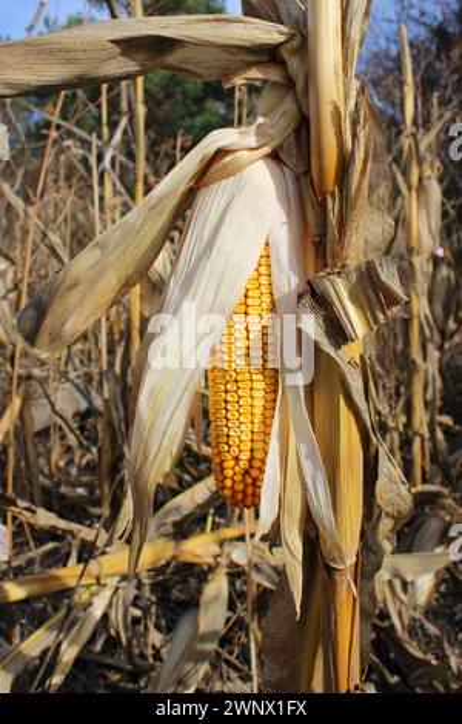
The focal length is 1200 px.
Along its longest axis, how long is the dried corn leaf located at (294, 379)?
29.4 cm.

How far do you reckon the corn cob located at (245, 392) is from the dried corn leaf located at (294, 379)?
3.4 cm.

Checking: how far is the dried corn leaf located at (294, 379) from my camera right now?
79.0 cm.

